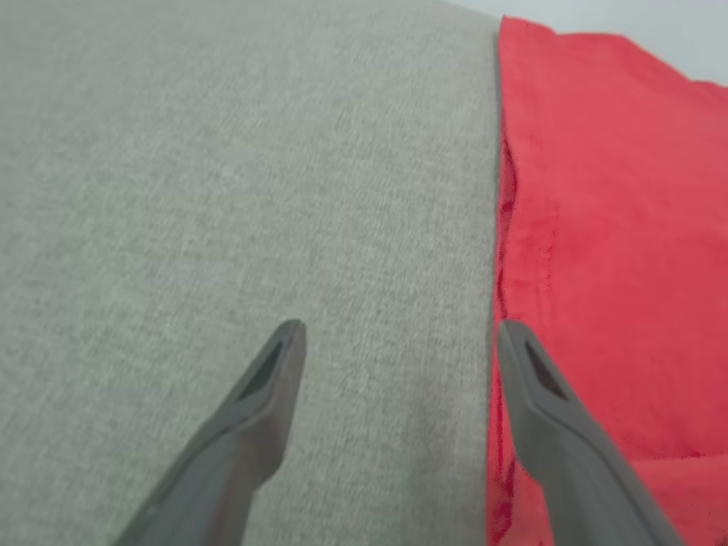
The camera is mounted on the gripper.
How far off is point 103,476 from whoever took this picture? Roughly is fine. Tell me briefly. Answer: I'd estimate 11cm.
Depth difference? point 226,228 vs. point 238,465. Roughly is fine. Tell me briefly. Answer: Just about 8cm.
What's the z-distance of point 565,432 from the camera? Roughly is fine. Tell me briefly. Answer: Estimated at 7cm.
I want to know how far point 429,337 is from the camera. Roughly is fine. Tell me briefly. Answer: Approximately 14cm.
From the camera, how far is point 464,338? Roughly is fine. Tell me briefly. Answer: Depth: 14cm.
What's the length of the vector from point 238,465 to point 226,228? Roughly is fine. Tell me briefly. Answer: Somewhere around 9cm.
